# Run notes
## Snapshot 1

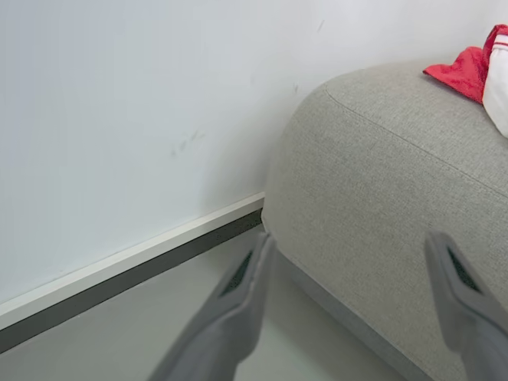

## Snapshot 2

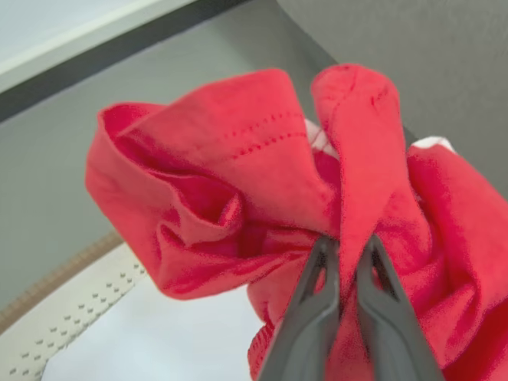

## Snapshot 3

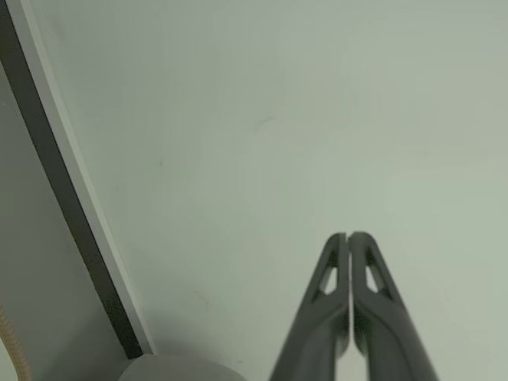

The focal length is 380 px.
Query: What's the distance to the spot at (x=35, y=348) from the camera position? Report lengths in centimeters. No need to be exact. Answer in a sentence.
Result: The spot at (x=35, y=348) is at a depth of 68 cm.
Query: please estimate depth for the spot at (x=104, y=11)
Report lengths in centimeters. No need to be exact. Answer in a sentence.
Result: The spot at (x=104, y=11) has a depth from the camera of 56 cm.
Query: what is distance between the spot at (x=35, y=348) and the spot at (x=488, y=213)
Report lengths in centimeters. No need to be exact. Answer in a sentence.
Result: The actual distance between the spot at (x=35, y=348) and the spot at (x=488, y=213) is close to 78 cm.
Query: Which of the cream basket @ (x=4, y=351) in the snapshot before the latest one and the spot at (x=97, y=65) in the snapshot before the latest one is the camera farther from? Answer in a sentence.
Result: Checking the cream basket @ (x=4, y=351) in the snapshot before the latest one against the spot at (x=97, y=65) in the snapshot before the latest one, the farther from the camera turns out to be the spot at (x=97, y=65) in the snapshot before the latest one.
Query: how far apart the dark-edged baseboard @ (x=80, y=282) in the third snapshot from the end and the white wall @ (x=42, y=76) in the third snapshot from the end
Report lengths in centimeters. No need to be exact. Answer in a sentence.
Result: The distance of the dark-edged baseboard @ (x=80, y=282) in the third snapshot from the end from the white wall @ (x=42, y=76) in the third snapshot from the end is about 26 cm.
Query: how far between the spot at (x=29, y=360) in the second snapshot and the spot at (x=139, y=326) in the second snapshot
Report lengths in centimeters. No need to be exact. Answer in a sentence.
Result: The distance of the spot at (x=29, y=360) in the second snapshot from the spot at (x=139, y=326) in the second snapshot is about 8 cm.
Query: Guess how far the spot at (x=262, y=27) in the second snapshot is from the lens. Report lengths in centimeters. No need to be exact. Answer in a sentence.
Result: The estimated depth of the spot at (x=262, y=27) in the second snapshot from the camera is 61 cm.
